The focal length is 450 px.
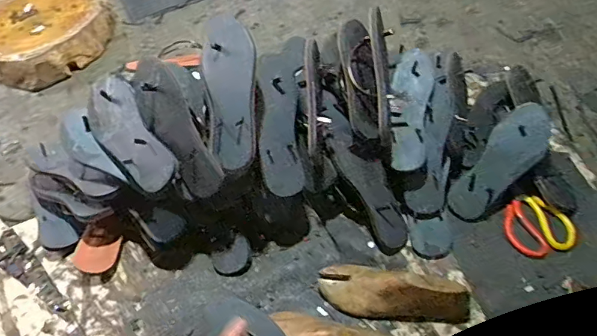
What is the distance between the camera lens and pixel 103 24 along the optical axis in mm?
1219

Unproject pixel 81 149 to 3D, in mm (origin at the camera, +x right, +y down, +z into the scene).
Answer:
(-377, -32, 791)

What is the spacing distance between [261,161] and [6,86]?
78.8 centimetres

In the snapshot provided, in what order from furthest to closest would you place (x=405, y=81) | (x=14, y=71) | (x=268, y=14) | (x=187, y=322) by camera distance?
(x=268, y=14)
(x=14, y=71)
(x=405, y=81)
(x=187, y=322)

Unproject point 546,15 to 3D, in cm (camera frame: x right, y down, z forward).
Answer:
(67.2, -41.3, 123.2)

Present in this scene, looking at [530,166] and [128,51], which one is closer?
[530,166]

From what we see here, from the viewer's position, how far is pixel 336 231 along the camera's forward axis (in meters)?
0.856

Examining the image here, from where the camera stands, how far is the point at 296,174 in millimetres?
810

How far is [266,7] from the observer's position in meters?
1.309

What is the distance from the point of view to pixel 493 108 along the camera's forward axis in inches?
37.51

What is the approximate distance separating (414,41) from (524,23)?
0.939 ft

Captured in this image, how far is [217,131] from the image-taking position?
73.0cm

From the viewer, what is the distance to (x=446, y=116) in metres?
0.859

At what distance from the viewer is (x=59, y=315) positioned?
2.582ft

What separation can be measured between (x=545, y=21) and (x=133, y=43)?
3.615ft

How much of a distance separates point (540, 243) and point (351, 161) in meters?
0.362

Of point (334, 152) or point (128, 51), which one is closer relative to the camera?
point (334, 152)

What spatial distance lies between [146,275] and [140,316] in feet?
0.244

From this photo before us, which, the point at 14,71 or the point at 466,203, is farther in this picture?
the point at 14,71

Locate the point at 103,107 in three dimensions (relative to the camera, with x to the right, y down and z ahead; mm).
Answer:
(-338, -105, 787)

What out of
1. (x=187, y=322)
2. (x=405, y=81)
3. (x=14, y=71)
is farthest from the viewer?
(x=14, y=71)

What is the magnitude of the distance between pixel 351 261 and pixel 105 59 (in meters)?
0.853

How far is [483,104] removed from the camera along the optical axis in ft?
3.131
